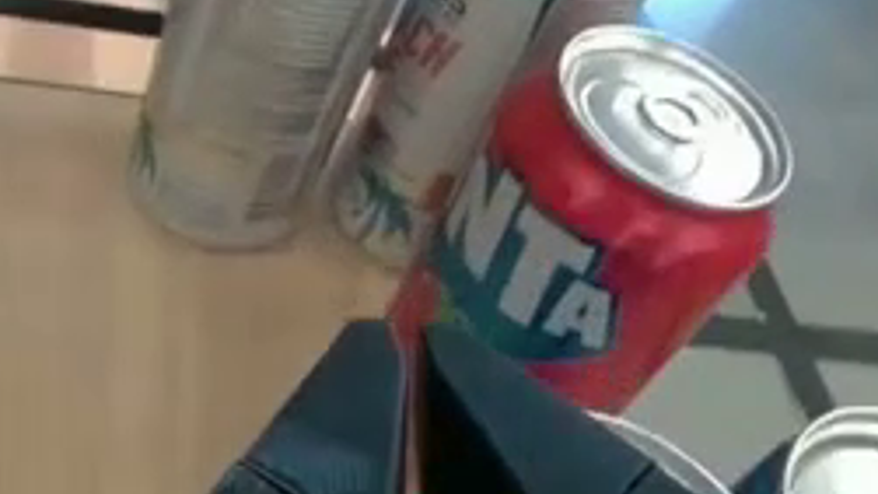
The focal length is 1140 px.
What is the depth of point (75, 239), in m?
0.327
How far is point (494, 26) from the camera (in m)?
0.284
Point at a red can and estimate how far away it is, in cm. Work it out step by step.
Pixel: (603, 229)
Endpoints: (478, 158), (723, 295)
Size in pixels = √((723 − 478)² + (295 − 158)²) = 281 px
True size ≈ 5.9 cm
Depth = focal length × true size / size in pixels = 1140 × 5.9 / 281 = 23.9 cm
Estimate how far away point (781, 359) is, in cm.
182.4
